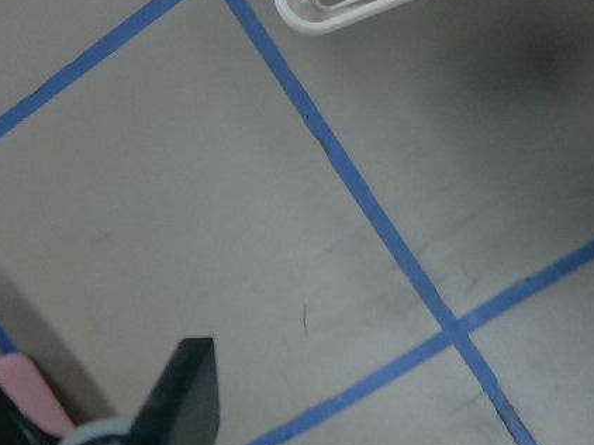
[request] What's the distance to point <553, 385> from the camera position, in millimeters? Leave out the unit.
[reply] 363
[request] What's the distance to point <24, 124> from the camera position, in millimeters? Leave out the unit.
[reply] 389
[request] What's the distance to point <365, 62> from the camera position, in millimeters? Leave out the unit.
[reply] 341
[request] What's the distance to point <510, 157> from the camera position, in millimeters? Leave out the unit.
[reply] 337
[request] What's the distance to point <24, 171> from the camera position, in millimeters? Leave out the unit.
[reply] 396
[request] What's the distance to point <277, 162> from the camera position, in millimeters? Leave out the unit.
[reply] 364
